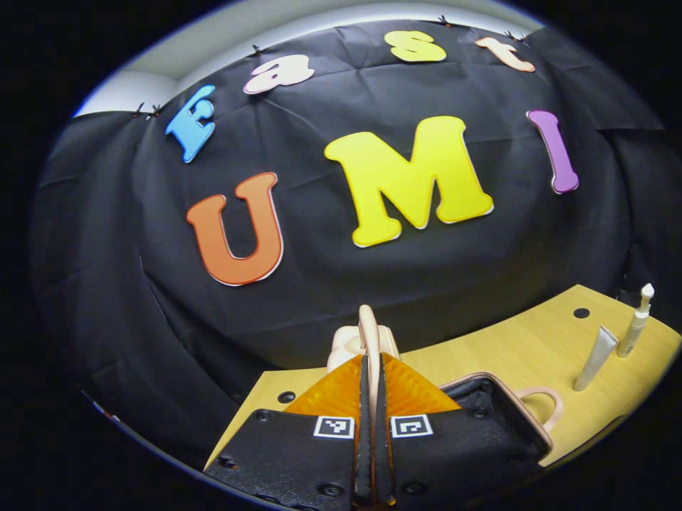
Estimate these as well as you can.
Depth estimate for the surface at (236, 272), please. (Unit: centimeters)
56.9 centimeters
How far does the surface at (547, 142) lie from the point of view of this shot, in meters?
0.372 meters
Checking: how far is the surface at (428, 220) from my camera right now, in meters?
0.488 meters
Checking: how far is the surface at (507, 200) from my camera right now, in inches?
17.6 inches
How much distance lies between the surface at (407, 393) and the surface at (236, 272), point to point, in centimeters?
58.0 centimeters
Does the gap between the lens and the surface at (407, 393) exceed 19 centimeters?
no
